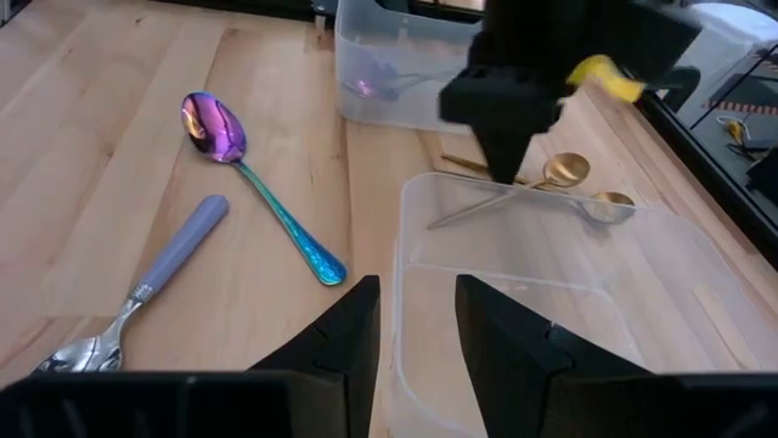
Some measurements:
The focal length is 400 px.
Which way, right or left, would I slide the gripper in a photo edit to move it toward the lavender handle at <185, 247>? left
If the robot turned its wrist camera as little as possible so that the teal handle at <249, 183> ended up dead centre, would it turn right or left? left
